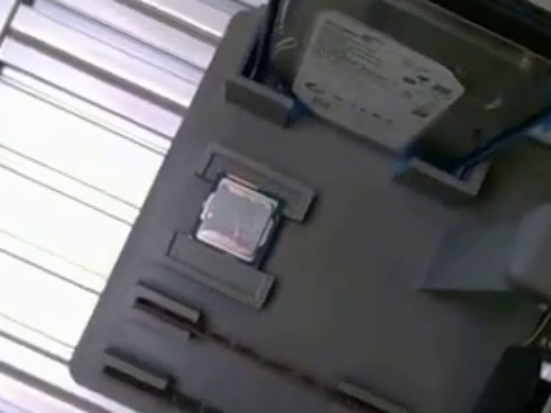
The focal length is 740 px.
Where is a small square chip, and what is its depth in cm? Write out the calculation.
Pixel: (238, 217)
Edge pixels: (203, 204), (271, 234)
Apparent size = √((271 − 203)² + (234 − 204)²) = 74 px
Real size ≈ 3.6 cm
Distance = focal length × real size ÷ apparent size = 740 × 3.6 ÷ 74 = 36.0 cm
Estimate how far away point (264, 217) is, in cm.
35.6
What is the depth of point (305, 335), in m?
0.368
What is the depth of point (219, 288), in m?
0.357
